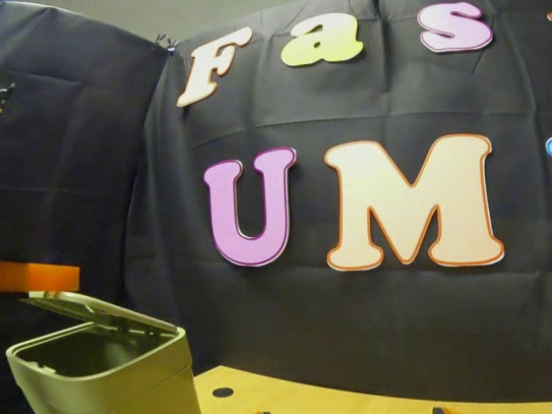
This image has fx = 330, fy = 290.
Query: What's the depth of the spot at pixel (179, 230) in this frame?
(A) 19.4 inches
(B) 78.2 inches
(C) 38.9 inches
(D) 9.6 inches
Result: C
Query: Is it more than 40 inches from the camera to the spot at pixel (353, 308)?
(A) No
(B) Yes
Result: A
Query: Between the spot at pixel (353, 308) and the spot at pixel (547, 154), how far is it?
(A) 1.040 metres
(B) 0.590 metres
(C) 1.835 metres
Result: B
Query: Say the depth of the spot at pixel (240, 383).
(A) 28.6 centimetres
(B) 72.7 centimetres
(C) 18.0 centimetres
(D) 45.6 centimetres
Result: B
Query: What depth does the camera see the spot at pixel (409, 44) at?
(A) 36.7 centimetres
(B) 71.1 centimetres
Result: B
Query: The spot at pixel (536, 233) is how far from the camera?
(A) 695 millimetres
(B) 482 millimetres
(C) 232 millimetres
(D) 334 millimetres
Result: B
